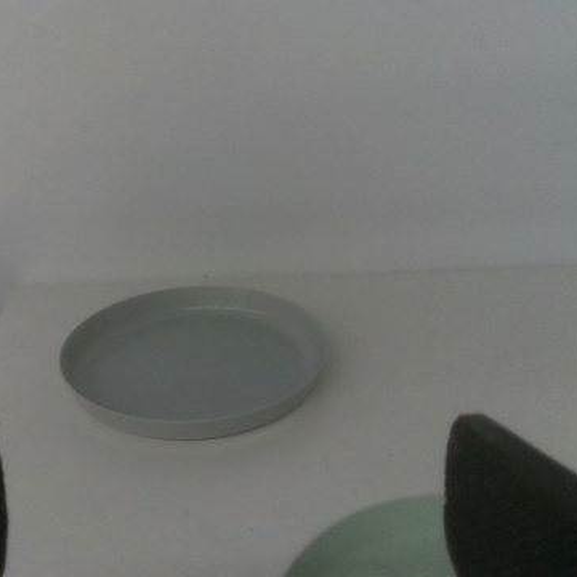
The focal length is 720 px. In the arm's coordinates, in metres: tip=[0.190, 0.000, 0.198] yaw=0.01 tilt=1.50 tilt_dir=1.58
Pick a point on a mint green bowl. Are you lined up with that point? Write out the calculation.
Mint green bowl: at (371, 544)
Where the gripper would land, going straight down: below the image
Offset right in the image ~ 0.072 m
Offset up in the image ~ 0.171 m
Image right, in the arm's axes = (cos(yaw), sin(yaw)) = (cos(0.01), sin(0.01)) = (1.000, 0.010)
Image up, in the arm's axes = (-sin(yaw), cos(yaw)) = (-0.010, 1.000)
Move = offset right * image right + offset up * image up = 0.072 * (1.000, 0.010) + 0.171 * (-0.010, 1.000) = (0.070, 0.172) m
New position = tip + move = (0.190, 0.000) + (0.070, 0.172) = (0.260, 0.172) m
Distance to move = sqrt(0.070**2 + 0.172**2) = 0.186 m
Lined up (within 0.02 m)? 0.186 >= 0.02, so no
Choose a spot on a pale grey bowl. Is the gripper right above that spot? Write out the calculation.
Pale grey bowl: at (193, 359)
Where the gripper would land, going straight down: below the image
Offset right in the image ~ -0.015 m
Offset up in the image ~ 0.358 m
Image right, in the arm's axes = (cos(yaw), sin(yaw)) = (cos(0.01), sin(0.01)) = (1.000, 0.010)
Image up, in the arm's axes = (-sin(yaw), cos(yaw)) = (-0.010, 1.000)
Move = offset right * image right + offset up * image up = -0.015 * (1.000, 0.010) + 0.358 * (-0.010, 1.000) = (-0.019, 0.358) m
New position = tip + move = (0.190, 0.000) + (-0.019, 0.358) = (0.171, 0.358) m
Distance to move = sqrt((-0.019)**2 + 0.358**2) = 0.359 m
Lined up (within 0.02 m)? 0.359 >= 0.02, so no
